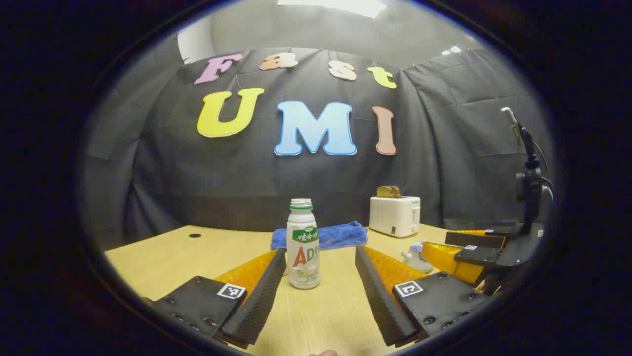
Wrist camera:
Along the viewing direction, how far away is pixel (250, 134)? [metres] 0.58 metres
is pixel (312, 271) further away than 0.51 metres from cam no
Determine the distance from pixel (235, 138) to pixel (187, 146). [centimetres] 28 centimetres
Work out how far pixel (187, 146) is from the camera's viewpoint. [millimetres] 554 millimetres
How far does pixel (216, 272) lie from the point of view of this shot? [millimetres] 213 millimetres
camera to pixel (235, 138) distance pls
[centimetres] 58 centimetres
